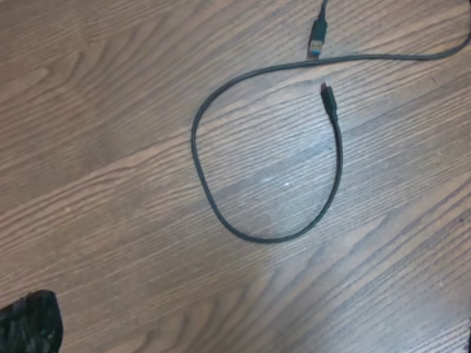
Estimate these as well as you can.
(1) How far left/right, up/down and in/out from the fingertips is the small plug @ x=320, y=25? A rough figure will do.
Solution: The move is 5 centimeters right, 1 centimeter up and 38 centimeters forward.
